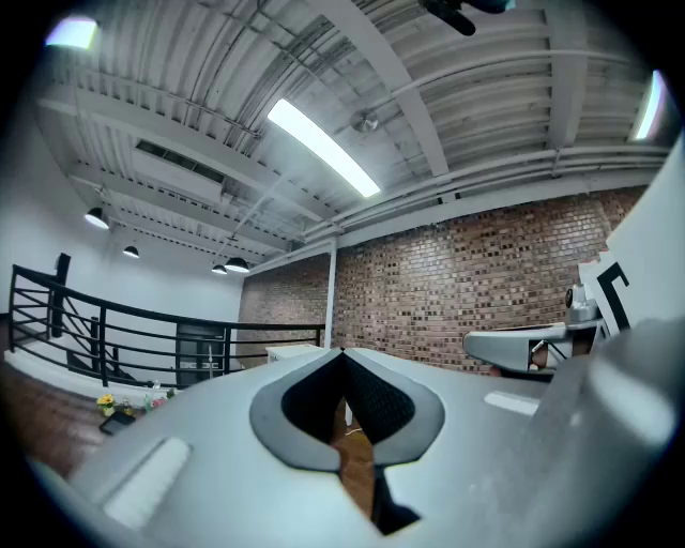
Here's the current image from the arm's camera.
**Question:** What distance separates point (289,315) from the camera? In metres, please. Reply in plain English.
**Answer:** Close to 3.57 meters.

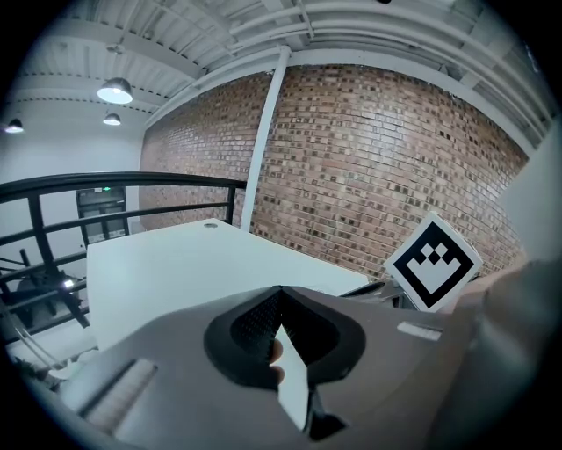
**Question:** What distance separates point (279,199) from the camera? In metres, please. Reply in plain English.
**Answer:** Close to 1.24 meters.

